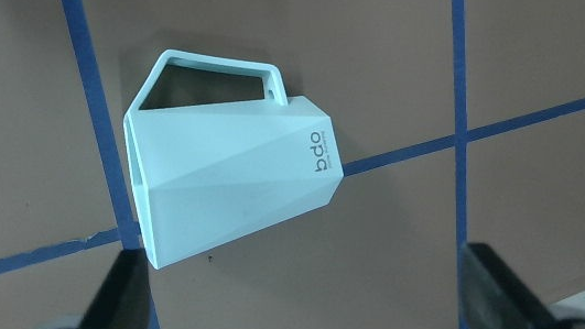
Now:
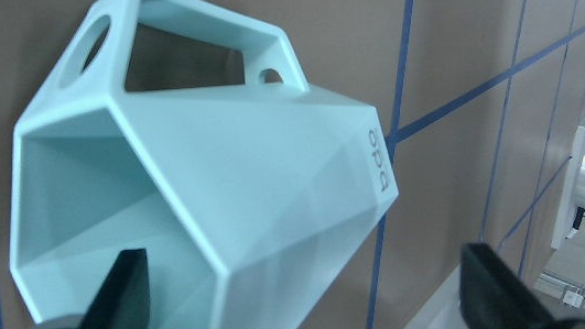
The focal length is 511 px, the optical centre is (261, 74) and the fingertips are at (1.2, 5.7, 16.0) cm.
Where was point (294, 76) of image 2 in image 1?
[278, 95]
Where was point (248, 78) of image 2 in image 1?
[265, 95]
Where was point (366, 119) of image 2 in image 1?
[310, 125]
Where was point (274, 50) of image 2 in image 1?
[271, 78]
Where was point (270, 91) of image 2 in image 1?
[256, 105]
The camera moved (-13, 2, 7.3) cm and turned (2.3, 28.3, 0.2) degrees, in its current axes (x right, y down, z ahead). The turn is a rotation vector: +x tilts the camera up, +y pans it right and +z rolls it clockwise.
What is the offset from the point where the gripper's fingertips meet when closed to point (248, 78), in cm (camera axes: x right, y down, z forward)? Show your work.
In image 1: (265, 95)
Lens distortion: small
Corrected for the turn = (265, 95) rotated by (-2.3, -28.3, -0.2) degrees = (-9, 121)
Shift in x = -9 − 248 = -257 px
Pixels from centre = -9 − 261 = -270 px
Depth = (focal length × move right − pixels from centre × move ahead) ÷ shift = (511 × (-13) − (-270) × 7.3) ÷ (-257) = (-6643 − (-1971)) ÷ (-257) = -4672 ÷ (-257) = 18.2 cm
Right of the camera = (x − centre x) × depth ÷ focal length = (248 − 261) × 18.2 ÷ 511 = -0.5 cm
Down from the camera = (y − centre y) × depth ÷ focal length = (78 − 74) × 18.2 ÷ 511 = 0.1 cm
Offset = (right, down, depth) − fingertips = (-0.5, 0.1, 18.2) − (1.2, 5.7, 16.0) = (-1.7, -5.6, 2.2) cm
Would the fingertips close on that exact spot? no
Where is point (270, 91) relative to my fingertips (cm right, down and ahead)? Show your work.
In image 1: (256, 105)
Lens distortion: small
Corrected for the turn = (256, 105) rotated by (-2.3, -28.3, -0.2) degrees = (-21, 133)
Shift in x = -21 − 270 = -291 px
Pixels from centre = -21 − 261 = -282 px
Depth = (focal length × move right − pixels from centre × move ahead) ÷ shift = (511 × (-13) − (-282) × 7.3) ÷ (-291) = (-6643 − (-2058.6)) ÷ (-291) = -4584.4 ÷ (-291) = 15.8 cm
Right of the camera = (x − centre x) × depth ÷ focal length = (270 − 261) × 15.8 ÷ 511 = 0.3 cm
Down from the camera = (y − centre y) × depth ÷ focal length = (91 − 74) × 15.8 ÷ 511 = 0.5 cm
Offset = (right, down, depth) − fingertips = (0.3, 0.5, 15.8) − (1.2, 5.7, 16.0) = (-0.9, -5.2, -0.2) cm
Would the fingertips close on that exact spot? no
